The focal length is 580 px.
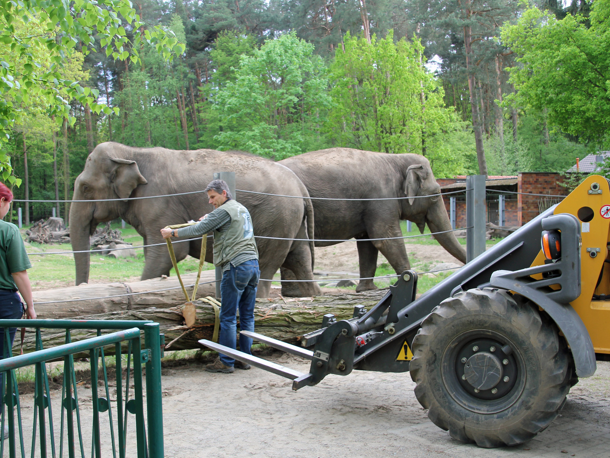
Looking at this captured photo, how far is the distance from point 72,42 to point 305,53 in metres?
26.6

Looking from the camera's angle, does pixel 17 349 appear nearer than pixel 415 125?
Yes

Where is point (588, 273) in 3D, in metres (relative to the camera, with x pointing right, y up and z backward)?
(1.87, -0.30, -3.83)

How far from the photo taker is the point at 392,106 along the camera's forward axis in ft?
85.6

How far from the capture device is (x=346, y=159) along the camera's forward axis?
11.1m

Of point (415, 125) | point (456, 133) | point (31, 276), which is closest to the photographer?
point (31, 276)

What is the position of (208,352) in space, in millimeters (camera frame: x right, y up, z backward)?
(-1135, -1450, -6791)

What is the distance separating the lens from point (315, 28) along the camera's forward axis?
3621 centimetres

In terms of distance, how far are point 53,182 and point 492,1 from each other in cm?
3457

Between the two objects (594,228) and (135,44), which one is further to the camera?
(135,44)

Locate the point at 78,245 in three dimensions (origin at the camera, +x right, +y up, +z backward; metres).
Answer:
(-3.41, -0.25, -8.73)

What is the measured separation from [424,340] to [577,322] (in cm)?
97

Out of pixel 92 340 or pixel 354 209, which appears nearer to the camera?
pixel 92 340

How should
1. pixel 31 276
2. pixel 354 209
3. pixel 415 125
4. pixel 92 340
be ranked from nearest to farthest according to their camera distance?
1. pixel 92 340
2. pixel 354 209
3. pixel 31 276
4. pixel 415 125

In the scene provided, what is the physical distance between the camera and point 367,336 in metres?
4.59

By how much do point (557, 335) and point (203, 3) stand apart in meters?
44.9

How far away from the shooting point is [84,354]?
498cm

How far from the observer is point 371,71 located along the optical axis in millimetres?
26815

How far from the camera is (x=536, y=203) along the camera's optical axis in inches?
916

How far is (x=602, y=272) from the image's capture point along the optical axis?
13.4ft

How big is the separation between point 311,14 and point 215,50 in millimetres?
6687

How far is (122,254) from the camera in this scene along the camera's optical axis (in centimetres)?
1990

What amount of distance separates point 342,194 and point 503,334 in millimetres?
7165
